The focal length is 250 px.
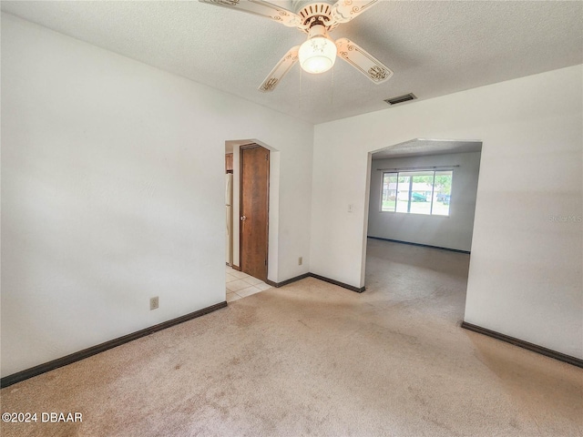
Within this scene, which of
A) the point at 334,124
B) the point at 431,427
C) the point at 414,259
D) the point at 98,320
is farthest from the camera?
the point at 414,259

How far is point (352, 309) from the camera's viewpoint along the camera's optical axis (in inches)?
116

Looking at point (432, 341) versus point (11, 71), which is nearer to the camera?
point (11, 71)

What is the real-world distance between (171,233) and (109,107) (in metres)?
1.16

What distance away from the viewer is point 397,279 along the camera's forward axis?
4.01 m

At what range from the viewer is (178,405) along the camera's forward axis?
1576mm

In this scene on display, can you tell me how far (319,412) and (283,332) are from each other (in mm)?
924

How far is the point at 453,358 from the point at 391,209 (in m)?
5.59

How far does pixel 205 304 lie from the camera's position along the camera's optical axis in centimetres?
275

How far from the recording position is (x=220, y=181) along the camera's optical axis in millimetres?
2723

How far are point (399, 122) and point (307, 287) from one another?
8.16 ft

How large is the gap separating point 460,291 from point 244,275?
3.24m

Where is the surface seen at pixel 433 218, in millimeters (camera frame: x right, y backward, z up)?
(3697, -6422, 12)

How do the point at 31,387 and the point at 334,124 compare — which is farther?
the point at 334,124

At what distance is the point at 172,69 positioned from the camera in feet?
7.26

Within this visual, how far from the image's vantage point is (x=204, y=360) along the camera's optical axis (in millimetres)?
1998

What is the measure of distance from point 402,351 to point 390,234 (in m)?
5.57

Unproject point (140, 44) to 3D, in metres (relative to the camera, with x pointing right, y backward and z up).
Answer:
(-1.13, -1.84, 1.31)

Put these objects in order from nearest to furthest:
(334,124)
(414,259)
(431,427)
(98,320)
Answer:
(431,427) < (98,320) < (334,124) < (414,259)

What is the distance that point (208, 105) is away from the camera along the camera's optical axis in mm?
2553

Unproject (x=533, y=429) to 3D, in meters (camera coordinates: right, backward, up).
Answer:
(1.43, -1.46, -1.25)

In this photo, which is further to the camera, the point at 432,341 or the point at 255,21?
the point at 432,341

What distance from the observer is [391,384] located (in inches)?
70.3
